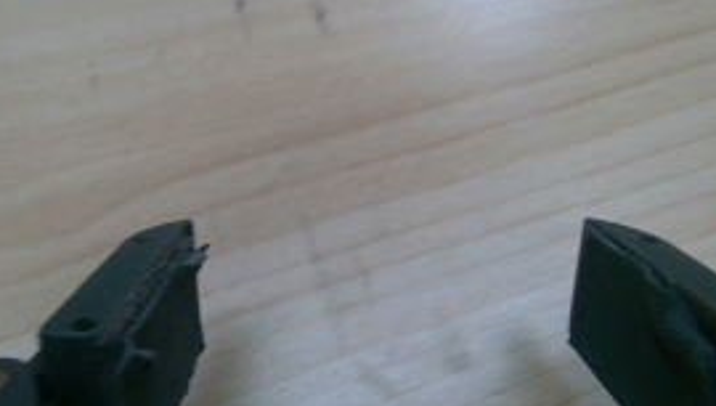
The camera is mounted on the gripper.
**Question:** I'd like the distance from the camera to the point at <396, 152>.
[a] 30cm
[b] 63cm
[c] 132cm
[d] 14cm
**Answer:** d

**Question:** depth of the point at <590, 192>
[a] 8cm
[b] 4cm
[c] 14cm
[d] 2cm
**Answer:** c

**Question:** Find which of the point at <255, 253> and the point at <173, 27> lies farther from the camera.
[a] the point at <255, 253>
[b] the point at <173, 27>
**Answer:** b

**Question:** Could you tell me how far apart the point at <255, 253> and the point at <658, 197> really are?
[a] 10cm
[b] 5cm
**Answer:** a

